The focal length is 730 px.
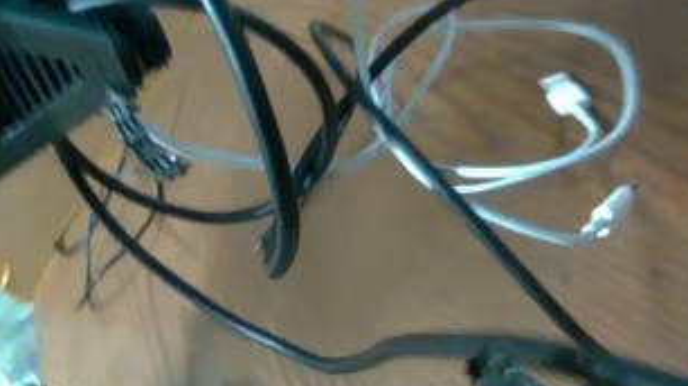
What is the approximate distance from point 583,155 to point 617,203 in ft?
0.106

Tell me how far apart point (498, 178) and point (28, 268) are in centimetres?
82.7

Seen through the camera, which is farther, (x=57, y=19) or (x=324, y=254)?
(x=324, y=254)

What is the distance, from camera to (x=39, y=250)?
3.282 feet

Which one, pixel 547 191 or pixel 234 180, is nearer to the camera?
pixel 547 191

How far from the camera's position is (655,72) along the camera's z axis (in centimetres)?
33.1

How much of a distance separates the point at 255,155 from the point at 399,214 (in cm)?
21.8

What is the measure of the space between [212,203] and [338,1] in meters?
0.204

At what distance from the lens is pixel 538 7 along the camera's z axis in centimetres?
41.1

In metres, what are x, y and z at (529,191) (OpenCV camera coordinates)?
(0.085, -0.001, 0.356)

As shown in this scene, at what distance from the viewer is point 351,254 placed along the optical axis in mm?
442

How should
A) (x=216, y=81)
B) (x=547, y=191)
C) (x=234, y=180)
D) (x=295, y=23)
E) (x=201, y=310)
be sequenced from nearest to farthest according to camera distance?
(x=547, y=191), (x=201, y=310), (x=234, y=180), (x=295, y=23), (x=216, y=81)

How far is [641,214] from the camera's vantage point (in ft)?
0.997

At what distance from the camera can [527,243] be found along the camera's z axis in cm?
34.1

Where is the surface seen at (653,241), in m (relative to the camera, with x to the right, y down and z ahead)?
(0.116, 0.018, 0.295)

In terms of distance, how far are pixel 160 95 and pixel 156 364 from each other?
0.429m

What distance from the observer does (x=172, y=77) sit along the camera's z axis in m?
0.911

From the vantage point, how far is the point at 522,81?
39.3cm

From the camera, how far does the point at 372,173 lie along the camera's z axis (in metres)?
0.463

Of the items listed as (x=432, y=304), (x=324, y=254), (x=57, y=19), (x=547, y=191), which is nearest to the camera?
(x=57, y=19)

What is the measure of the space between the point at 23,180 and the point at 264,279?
59.9cm

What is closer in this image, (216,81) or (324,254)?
(324,254)

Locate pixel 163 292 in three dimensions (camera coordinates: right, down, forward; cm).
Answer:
(-16.1, 8.9, 63.5)
